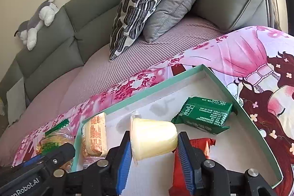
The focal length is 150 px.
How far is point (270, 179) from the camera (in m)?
0.10
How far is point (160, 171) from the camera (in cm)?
18.1
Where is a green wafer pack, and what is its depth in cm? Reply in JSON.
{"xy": [202, 115], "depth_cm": 18.4}
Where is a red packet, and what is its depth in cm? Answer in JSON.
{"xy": [178, 179], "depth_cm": 13.8}
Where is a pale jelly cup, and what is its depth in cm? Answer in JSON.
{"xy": [154, 138], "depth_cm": 10.9}
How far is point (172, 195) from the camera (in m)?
0.14
